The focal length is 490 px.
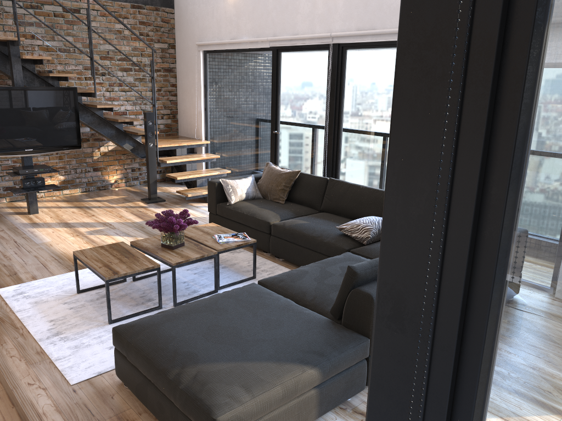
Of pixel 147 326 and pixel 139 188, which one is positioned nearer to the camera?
pixel 147 326

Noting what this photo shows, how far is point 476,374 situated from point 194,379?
1.73 metres

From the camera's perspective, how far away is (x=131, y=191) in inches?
287

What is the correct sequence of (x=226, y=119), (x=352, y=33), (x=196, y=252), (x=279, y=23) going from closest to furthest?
(x=196, y=252) < (x=352, y=33) < (x=279, y=23) < (x=226, y=119)

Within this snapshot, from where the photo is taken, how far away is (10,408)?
104 inches

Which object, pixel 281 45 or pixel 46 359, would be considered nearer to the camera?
pixel 46 359

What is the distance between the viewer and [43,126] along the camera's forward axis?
568 cm

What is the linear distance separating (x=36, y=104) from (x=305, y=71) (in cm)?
312

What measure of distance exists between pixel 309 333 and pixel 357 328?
0.28 metres

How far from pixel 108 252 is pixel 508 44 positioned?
3.56 m

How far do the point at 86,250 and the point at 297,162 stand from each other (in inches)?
120

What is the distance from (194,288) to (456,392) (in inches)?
135

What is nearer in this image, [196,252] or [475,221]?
[475,221]

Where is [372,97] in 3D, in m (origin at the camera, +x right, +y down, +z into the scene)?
(0.96, -1.26, 5.09)

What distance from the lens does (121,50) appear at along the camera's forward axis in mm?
6069

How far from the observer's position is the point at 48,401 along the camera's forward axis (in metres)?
2.56

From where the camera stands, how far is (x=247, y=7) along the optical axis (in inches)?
244

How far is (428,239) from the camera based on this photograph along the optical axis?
65 centimetres

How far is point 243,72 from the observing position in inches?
258

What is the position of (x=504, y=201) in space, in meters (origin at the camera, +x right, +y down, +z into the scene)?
(0.27, -0.02, 0.59)

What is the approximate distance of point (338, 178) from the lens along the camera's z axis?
5.63 metres

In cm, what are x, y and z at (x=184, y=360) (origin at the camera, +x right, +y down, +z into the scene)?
(-46, 68, 230)

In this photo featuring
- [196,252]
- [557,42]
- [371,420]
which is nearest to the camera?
[557,42]
